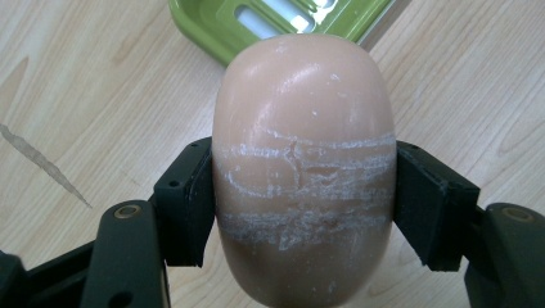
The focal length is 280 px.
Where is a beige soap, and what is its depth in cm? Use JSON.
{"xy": [303, 137], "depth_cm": 6.6}
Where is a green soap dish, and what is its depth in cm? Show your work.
Position in the image: (224, 25)
Edge pixels: (183, 32), (382, 32)
Size in pixels = 382 - 183 = 199 px
True size ≈ 11.2 cm
Depth = focal length * true size / size in pixels = 280 * 11.2 / 199 = 15.8 cm
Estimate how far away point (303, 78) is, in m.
0.067
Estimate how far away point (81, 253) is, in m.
0.062
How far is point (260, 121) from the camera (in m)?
0.068
